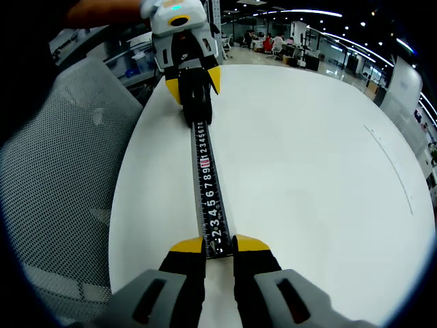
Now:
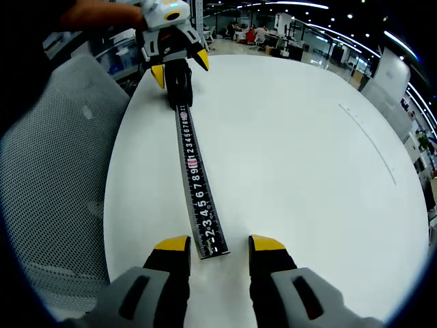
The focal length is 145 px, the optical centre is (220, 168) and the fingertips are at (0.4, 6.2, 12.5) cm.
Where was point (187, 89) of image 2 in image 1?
[205, 102]
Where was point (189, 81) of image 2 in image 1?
[208, 94]
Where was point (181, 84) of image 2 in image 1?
[198, 98]
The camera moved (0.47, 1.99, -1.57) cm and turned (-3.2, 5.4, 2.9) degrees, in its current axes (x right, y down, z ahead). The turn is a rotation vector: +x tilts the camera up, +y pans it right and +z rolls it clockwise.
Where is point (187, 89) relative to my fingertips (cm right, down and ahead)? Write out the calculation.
Same point in image 1: (205, 102)
Lens distortion: too large to triangulate
Estimated depth ≈ 21.6 cm
Right of the camera ≈ -5.7 cm
Down from the camera ≈ -13.6 cm
Offset = (right, down, depth) - fingertips = (-5.7, -13.6, 21.6) - (0.4, 6.2, 12.5) = (-6.1, -19.8, 9.1) cm
Is that point where the fingertips would close? no
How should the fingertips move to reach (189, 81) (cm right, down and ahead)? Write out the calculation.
Same point in image 1: (208, 94)
Lens distortion: too large to triangulate
Estimated depth ≈ 21.3 cm
Right of the camera ≈ -5.4 cm
Down from the camera ≈ -15.0 cm
Offset = (right, down, depth) - fingertips = (-5.4, -15.0, 21.3) - (0.4, 6.2, 12.5) = (-5.8, -21.2, 8.8) cm
Is that point where the fingertips would close? no
